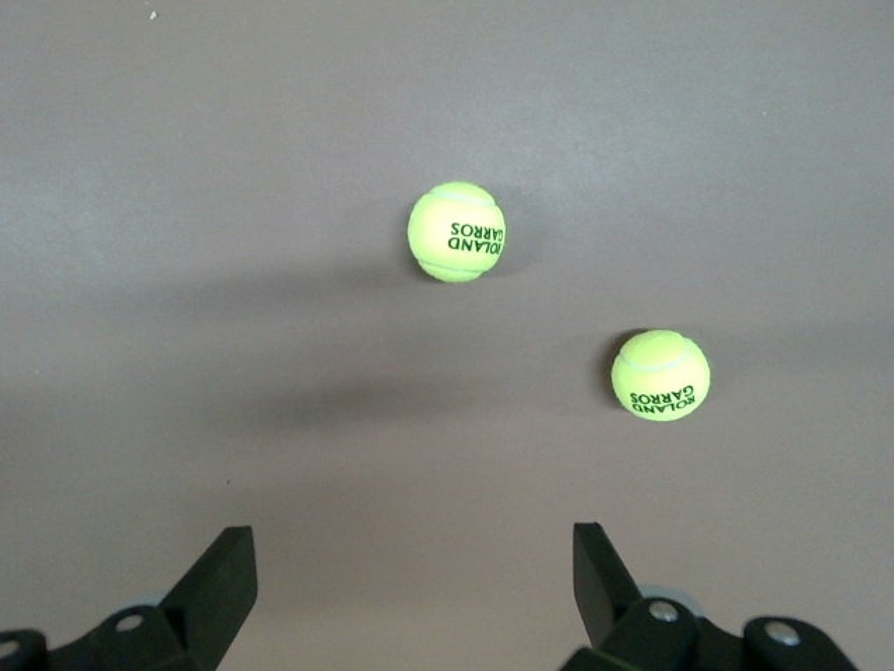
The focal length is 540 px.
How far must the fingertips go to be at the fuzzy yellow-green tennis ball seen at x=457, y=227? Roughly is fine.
about 22 cm
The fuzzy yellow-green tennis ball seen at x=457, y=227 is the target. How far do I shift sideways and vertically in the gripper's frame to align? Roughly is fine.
2 cm to the right and 11 cm up
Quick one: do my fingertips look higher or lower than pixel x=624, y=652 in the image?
higher
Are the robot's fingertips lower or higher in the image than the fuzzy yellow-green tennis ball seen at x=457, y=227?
lower
